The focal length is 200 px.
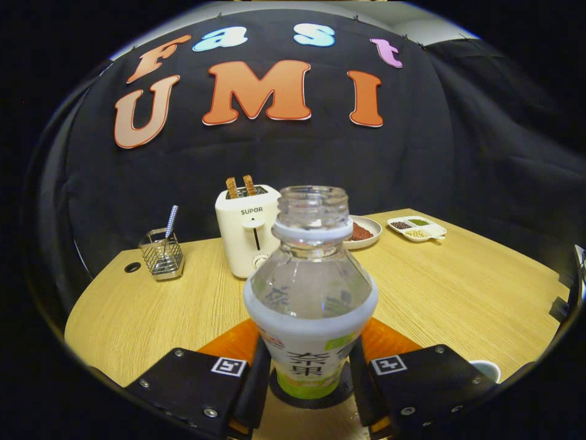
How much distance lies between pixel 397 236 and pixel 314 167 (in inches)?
14.10

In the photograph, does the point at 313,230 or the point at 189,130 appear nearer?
the point at 313,230

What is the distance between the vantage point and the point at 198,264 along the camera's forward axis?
0.385 metres

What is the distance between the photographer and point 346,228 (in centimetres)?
7.8

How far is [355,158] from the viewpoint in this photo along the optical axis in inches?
25.99

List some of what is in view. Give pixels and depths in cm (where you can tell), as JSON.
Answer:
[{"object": "bottle", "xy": [311, 293], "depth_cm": 7.3}, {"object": "cup", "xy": [486, 368]}, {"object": "wire holder", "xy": [160, 253]}, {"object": "toaster", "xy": [246, 229], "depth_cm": 30.0}, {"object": "bench", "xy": [463, 293], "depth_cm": 22.6}, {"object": "dark coaster", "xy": [311, 403]}]

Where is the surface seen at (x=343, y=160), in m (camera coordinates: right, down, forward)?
(0.173, -0.239, 0.650)

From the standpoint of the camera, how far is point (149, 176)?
0.496 metres

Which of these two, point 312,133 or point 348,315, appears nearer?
point 348,315

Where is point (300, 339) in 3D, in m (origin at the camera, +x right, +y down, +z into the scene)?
(0.002, 0.055, 0.068)

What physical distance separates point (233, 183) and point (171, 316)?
11.88 inches

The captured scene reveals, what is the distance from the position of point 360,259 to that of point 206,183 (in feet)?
1.590

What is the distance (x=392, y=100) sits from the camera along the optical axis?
0.628 meters

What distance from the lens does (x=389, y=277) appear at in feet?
1.022

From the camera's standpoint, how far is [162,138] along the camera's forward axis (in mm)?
472

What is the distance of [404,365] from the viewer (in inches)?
2.10

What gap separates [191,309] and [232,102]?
62.0cm

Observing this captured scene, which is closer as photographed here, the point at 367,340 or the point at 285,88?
the point at 367,340
